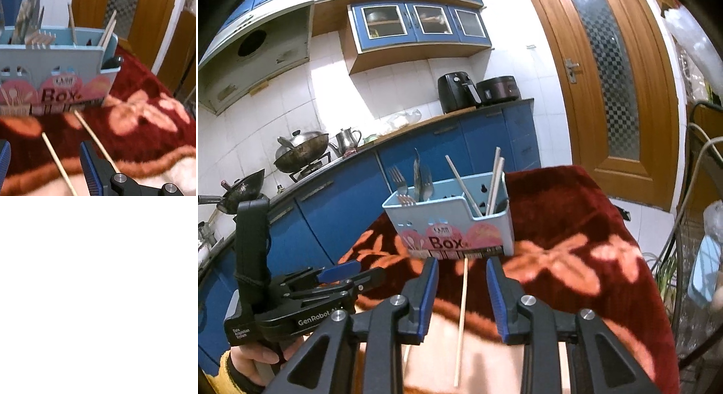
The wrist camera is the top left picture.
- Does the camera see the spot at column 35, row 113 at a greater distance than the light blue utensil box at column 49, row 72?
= yes
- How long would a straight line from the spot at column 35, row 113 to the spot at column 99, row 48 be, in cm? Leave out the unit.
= 12.7
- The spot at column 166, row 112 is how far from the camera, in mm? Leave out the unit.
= 334
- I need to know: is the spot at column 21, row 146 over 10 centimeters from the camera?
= yes
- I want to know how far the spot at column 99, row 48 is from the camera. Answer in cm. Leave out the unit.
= 21.2
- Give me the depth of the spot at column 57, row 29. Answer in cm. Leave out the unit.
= 23.2
